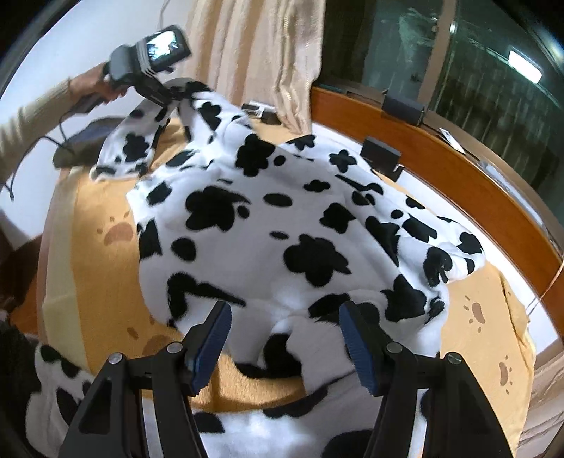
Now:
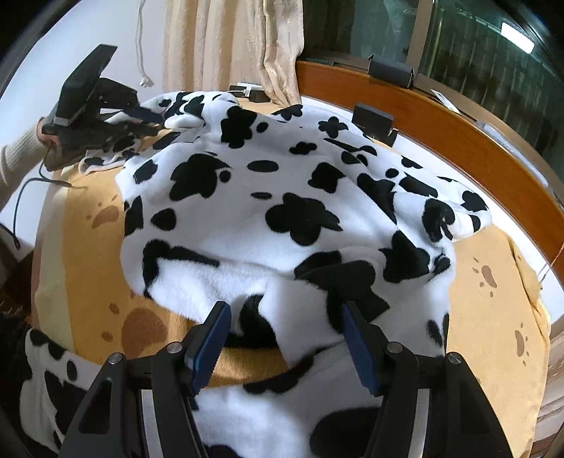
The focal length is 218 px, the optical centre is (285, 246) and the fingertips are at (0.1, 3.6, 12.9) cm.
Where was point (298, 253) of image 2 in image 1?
[312, 294]
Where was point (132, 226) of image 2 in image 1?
[148, 249]
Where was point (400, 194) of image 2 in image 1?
[404, 239]
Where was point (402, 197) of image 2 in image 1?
[405, 242]
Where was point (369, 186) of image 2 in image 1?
[376, 229]
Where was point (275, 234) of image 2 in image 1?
[292, 274]
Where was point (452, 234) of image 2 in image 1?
[448, 278]
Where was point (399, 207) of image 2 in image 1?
[403, 251]
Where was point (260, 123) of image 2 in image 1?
[278, 156]
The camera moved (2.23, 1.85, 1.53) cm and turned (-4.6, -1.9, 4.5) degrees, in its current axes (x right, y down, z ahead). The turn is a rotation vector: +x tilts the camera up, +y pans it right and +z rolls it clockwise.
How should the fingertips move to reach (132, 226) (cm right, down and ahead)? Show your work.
In image 1: (148, 249)
Lens distortion: too large to triangulate
Estimated depth ≈ 15.5 cm
Right of the camera ≈ -13.4 cm
Down from the camera ≈ -1.8 cm
Offset = (right, down, depth) - fingertips = (-13.4, -1.8, 15.5) - (0.1, 3.6, 12.9) = (-13.5, -5.4, 2.6) cm
Between the fingers? no
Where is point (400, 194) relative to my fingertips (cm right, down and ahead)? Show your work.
In image 1: (404, 239)
Lens distortion: too large to triangulate
Estimated depth ≈ 20.6 cm
Right of the camera ≈ 12.4 cm
Down from the camera ≈ -5.6 cm
Offset = (right, down, depth) - fingertips = (12.4, -5.6, 20.6) - (0.1, 3.6, 12.9) = (12.3, -9.2, 7.7) cm
Between the fingers? no
